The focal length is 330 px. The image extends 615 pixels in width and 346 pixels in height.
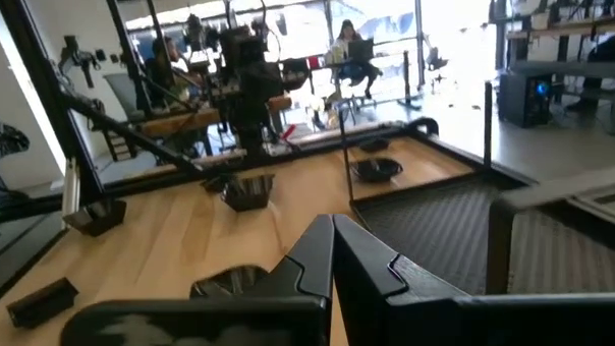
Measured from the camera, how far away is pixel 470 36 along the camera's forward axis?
381.3cm

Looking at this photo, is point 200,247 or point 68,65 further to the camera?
point 68,65

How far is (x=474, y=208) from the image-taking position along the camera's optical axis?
446mm

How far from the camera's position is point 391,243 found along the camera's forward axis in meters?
0.403

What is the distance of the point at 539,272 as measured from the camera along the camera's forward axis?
0.318 meters

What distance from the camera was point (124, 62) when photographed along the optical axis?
2.206 metres

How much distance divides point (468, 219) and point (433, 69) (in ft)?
13.345

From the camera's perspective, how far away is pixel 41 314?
378mm

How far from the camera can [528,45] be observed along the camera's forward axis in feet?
11.562

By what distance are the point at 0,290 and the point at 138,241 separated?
7.10 inches

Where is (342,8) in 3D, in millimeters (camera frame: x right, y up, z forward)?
(412, 1931, 3895)

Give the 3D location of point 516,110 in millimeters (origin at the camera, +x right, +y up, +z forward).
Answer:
(2063, 617, 3251)

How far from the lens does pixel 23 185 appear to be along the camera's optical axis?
3.440 meters

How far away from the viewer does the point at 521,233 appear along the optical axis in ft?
1.238

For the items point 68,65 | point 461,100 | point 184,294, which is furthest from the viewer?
point 461,100

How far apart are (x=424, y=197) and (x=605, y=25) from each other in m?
3.047

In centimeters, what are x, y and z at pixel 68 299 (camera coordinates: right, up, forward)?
(-28.7, -15.2, 39.3)

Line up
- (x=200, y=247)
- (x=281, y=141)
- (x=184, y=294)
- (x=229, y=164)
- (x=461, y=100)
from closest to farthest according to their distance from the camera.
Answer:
1. (x=184, y=294)
2. (x=200, y=247)
3. (x=229, y=164)
4. (x=281, y=141)
5. (x=461, y=100)

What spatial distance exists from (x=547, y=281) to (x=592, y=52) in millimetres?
3666

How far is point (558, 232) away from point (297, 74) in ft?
1.493

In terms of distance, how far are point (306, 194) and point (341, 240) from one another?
494 mm

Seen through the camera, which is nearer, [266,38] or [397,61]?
[266,38]

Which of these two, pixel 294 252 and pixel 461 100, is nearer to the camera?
pixel 294 252
